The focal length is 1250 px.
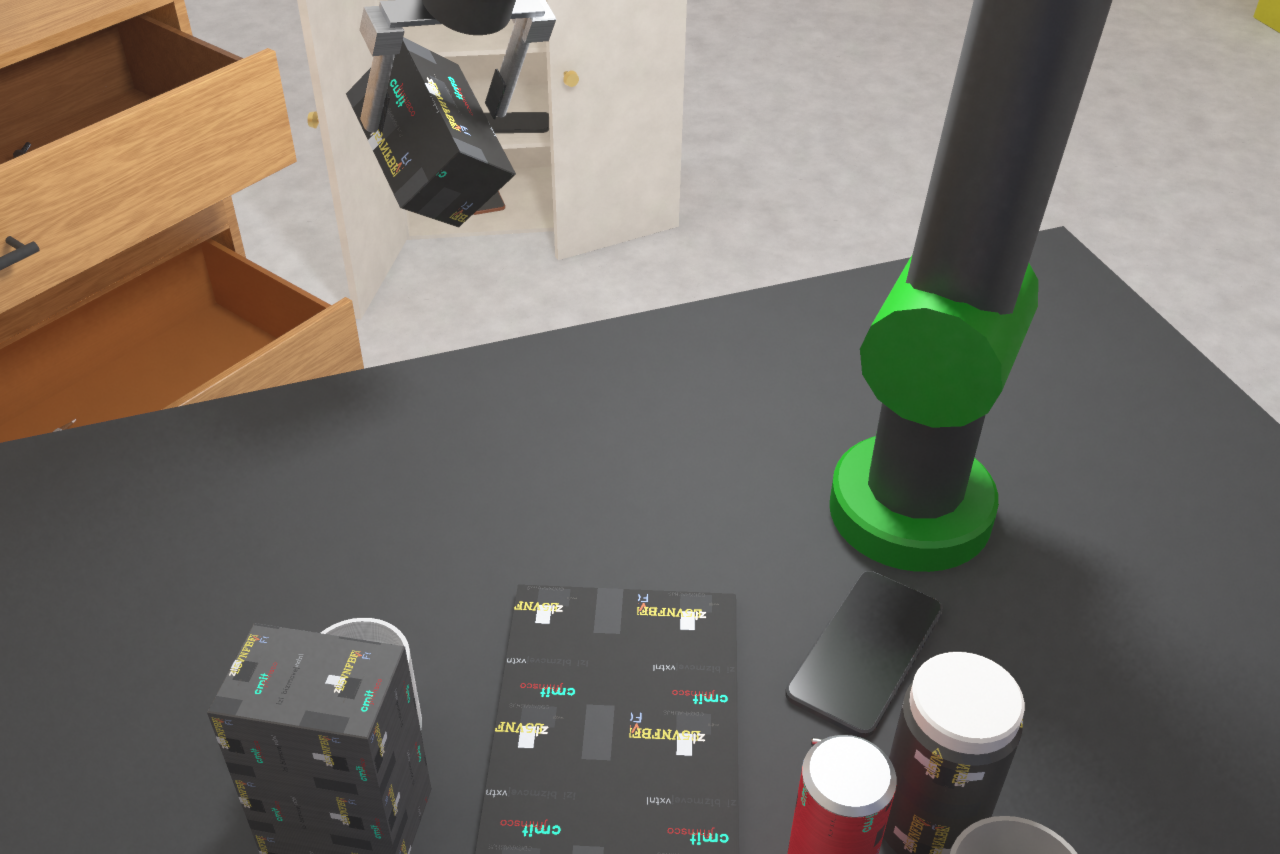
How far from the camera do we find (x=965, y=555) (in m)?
0.990

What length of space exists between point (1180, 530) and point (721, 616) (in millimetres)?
397

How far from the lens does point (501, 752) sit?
0.856 m

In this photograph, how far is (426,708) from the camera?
0.893m

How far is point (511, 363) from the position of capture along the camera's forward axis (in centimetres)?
118.4

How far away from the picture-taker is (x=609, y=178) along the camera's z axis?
2365 millimetres

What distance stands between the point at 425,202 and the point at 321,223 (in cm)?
161.5

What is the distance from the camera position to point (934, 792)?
74.6cm

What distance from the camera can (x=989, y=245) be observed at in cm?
81.5

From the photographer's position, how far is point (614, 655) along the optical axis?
0.919m

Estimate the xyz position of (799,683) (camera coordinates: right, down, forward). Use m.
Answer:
(0.115, 0.185, 0.903)

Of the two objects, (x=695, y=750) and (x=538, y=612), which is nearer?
(x=695, y=750)

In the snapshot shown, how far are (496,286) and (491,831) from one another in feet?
5.414

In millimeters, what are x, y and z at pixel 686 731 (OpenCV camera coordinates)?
(32, 212, 871)

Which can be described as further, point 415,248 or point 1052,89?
point 415,248

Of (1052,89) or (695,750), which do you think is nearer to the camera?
(1052,89)

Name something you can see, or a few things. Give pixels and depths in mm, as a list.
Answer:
- box [434, 138]: 973 mm

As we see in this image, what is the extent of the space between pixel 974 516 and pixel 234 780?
0.580 metres
